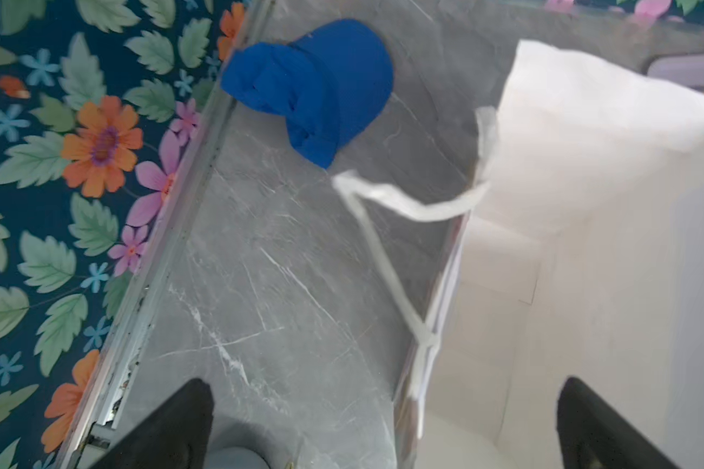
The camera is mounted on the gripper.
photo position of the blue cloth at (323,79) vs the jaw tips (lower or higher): Higher.
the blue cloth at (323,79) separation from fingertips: 39.6 cm.
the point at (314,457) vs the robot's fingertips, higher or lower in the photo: Lower.
